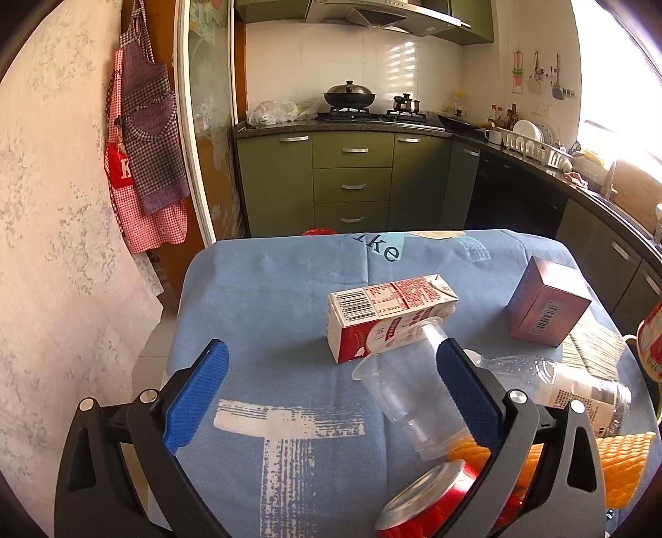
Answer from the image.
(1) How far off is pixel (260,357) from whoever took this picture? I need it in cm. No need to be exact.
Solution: 22
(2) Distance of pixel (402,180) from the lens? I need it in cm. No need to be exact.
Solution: 145
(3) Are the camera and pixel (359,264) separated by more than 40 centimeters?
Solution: no
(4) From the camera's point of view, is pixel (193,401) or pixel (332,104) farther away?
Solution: pixel (332,104)
